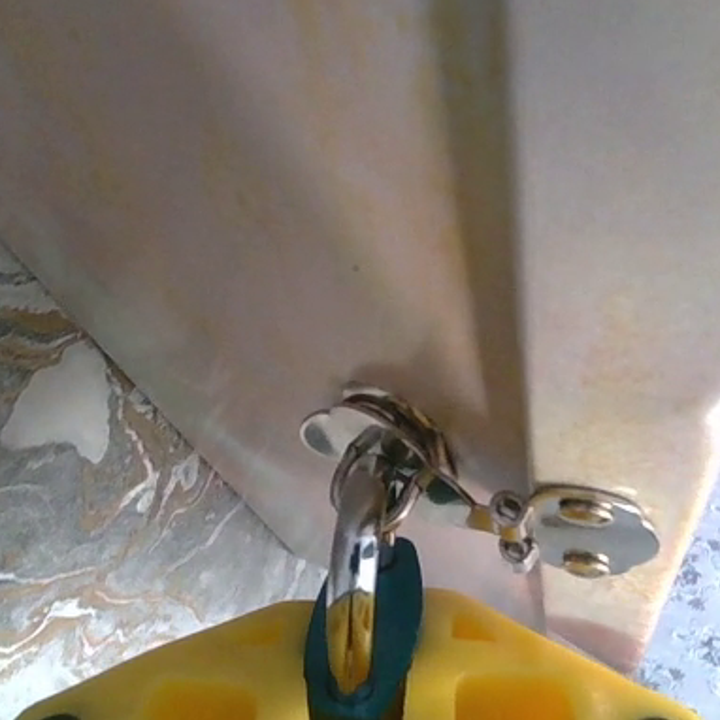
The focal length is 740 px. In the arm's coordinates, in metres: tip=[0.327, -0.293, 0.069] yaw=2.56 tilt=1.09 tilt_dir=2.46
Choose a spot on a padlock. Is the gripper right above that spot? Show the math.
Padlock: pixel (364, 664)
Spot straight below the gripper: (53, 509)
Offset right in the image ≈ -0.013 m, after correcting for the viewing angle (in raw pixels, the point is right of the landing spot)
Offset up in the image ≈ 0.014 m, after correcting for the viewing angle (in raw pixels, the point is below the landing spot)
Image right, in the arm's axes = (cos(yaw), sin(yaw)) = (cos(2.56), sin(2.56)) = (-0.836, 0.549)
Image up, in the arm's axes = (-sin(yaw), cos(yaw)) = (-0.549, -0.836)
Move = offset right * image right + offset up * image up = -0.013 * (-0.836, 0.549) + 0.014 * (-0.549, -0.836) = (0.003, -0.019) m
Target = tip + move = (0.327, -0.293) + (0.003, -0.019) = (0.330, -0.312) m
Length of the move = sqrt(0.003^2 + (-0.019)^2) = 0.019 m
Lined up (within 0.02 m)? 0.019 < 0.02, so yes
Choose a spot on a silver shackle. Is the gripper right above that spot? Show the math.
Silver shackle: pixel (355, 540)
Spot straight below the gripper: (53, 509)
Offset right in the image ≈ -0.007 m, after correcting for the viewing angle (in raw pixels, the point is right of the landing spot)
Offset up in the image ≈ 0.025 m, after correcting for the viewing angle (in raw pixels, the point is below the landing spot)
Image right, in the arm's axes = (cos(yaw), sin(yaw)) = (cos(2.56), sin(2.56)) = (-0.836, 0.549)
Image up, in the arm's axes = (-sin(yaw), cos(yaw)) = (-0.549, -0.836)
Move = offset right * image right + offset up * image up = -0.007 * (-0.836, 0.549) + 0.025 * (-0.549, -0.836) = (-0.008, -0.025) m
Target = tip + move = (0.327, -0.293) + (-0.008, -0.025) = (0.319, -0.318) m
Length of the move = sqrt((-0.008)^2 + (-0.025)^2) = 0.026 m
Lined up (within 0.02 m)? 0.026 >= 0.02, so no
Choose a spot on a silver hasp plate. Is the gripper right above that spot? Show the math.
Silver hasp plate: pixel (585, 528)
Spot straight below the gripper: (53, 509)
Offset right in the image ≈ 0.001 m
Offset up in the image ≈ 0.027 m, after correcting for the viewing angle (in raw pixels, the point is below the landing spot)
Image right, in the arm's axes = (cos(yaw), sin(yaw)) = (cos(2.56), sin(2.56)) = (-0.836, 0.549)
Image up, in the arm's axes = (-sin(yaw), cos(yaw)) = (-0.549, -0.836)
Move = offset right * image right + offset up * image up = 0.001 * (-0.836, 0.549) + 0.027 * (-0.549, -0.836) = (-0.016, -0.022) m
Target = tip + move = (0.327, -0.293) + (-0.016, -0.022) = (0.311, -0.315) m
Length of the move = sqrt((-0.016)^2 + (-0.022)^2) = 0.027 m
Lined up (within 0.02 m)? 0.027 >= 0.02, so no
